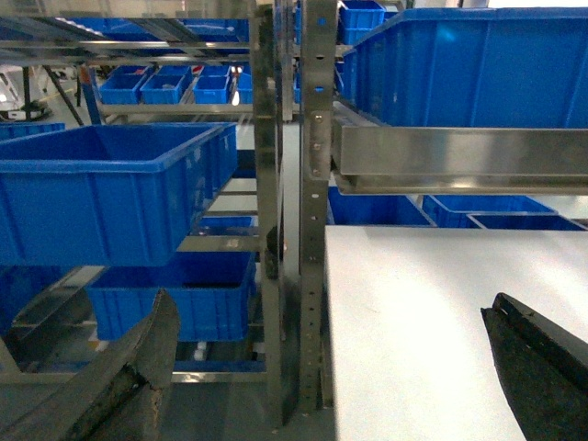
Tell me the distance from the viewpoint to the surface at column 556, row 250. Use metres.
About 0.587 m

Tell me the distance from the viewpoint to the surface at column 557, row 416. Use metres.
About 0.073 m

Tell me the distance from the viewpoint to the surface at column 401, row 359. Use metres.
About 0.402 m

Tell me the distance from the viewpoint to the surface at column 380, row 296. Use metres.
About 0.495 m

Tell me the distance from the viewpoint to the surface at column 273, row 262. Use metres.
About 0.758 m

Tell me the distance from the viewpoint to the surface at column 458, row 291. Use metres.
About 0.503 m

